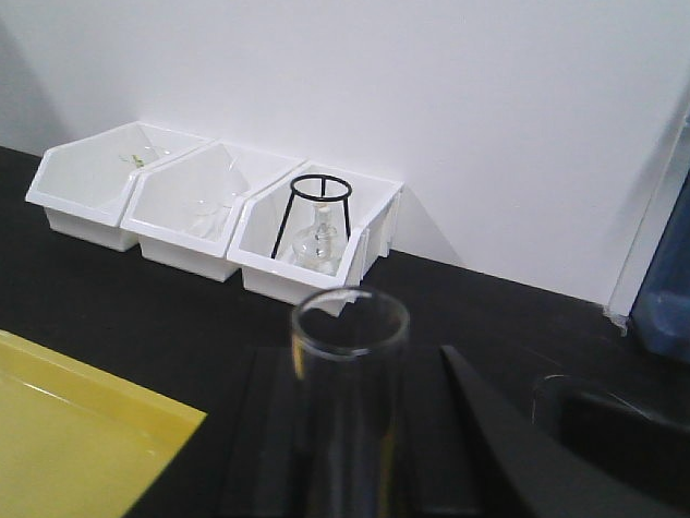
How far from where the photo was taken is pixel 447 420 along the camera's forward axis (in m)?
0.092

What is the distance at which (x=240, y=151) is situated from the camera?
869 millimetres

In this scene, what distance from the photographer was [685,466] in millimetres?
576

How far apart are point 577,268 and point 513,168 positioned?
0.559 feet

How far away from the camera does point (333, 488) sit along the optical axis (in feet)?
0.298

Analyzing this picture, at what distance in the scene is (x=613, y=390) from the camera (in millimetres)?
612

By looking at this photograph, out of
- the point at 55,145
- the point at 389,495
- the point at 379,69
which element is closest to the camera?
the point at 389,495

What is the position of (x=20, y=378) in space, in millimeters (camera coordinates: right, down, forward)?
(-317, 117, 534)

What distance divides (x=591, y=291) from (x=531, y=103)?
11.11 inches

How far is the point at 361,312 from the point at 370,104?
2.307 feet

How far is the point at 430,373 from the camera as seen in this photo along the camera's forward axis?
102 mm

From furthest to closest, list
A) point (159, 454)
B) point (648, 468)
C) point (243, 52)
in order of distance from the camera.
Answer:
point (243, 52) > point (648, 468) > point (159, 454)

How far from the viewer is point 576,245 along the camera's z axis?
2.460 feet

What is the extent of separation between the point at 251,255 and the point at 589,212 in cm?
45.1

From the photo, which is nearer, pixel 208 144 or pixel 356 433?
pixel 356 433

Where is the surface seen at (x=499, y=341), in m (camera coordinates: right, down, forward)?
(0.192, 0.103, 0.672)

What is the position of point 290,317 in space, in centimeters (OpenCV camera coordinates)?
(-6.6, 7.2, 65.8)

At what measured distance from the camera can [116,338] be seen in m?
0.608

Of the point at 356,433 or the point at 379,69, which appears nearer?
the point at 356,433

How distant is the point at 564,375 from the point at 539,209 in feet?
0.772

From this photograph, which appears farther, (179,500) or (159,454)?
(159,454)

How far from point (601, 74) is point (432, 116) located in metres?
0.212

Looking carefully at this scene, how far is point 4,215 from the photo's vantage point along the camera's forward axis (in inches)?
32.72
